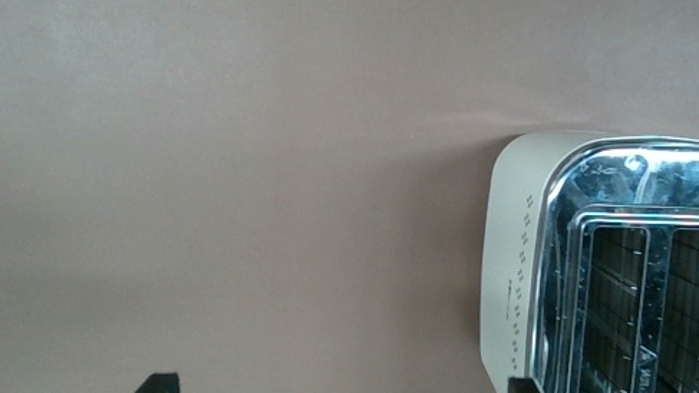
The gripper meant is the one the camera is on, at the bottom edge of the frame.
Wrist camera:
How far ahead, along the approach direction, is the toaster from the gripper fingers?
(A) 46 cm
(B) 10 cm
(C) 21 cm
(D) 98 cm
(C)

In which lateral direction, left or right, does the toaster sit relative to the gripper?
(A) right
(B) left
(A)

